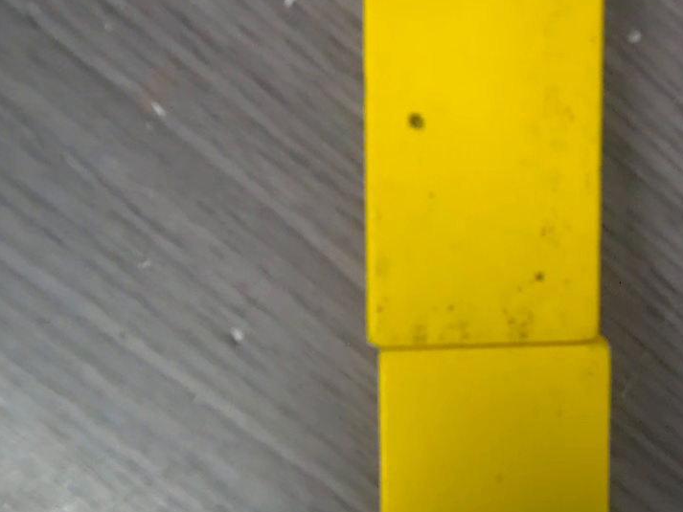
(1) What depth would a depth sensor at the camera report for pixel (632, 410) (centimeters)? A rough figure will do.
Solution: 9 cm.
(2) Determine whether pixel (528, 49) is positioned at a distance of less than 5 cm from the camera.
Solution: No.
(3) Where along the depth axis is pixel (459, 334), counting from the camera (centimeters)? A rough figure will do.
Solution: 8 cm.
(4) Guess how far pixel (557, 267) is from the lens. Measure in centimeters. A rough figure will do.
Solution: 8 cm.
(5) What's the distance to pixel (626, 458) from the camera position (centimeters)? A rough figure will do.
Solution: 9 cm.
